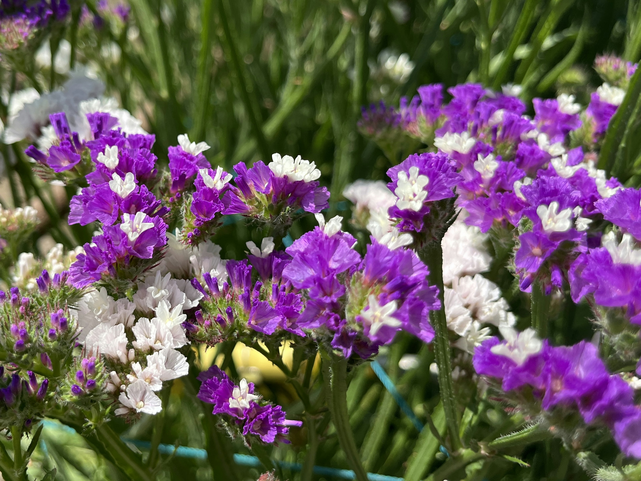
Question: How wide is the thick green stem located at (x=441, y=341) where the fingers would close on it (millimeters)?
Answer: about 6 millimeters

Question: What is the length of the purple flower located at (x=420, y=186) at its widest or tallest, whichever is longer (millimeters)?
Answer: about 35 millimeters

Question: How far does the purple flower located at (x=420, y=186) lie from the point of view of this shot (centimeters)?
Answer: about 31.6 centimeters

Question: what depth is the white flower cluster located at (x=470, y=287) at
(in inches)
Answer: about 15.2 inches

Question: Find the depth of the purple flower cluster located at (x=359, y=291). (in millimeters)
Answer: about 304 millimeters

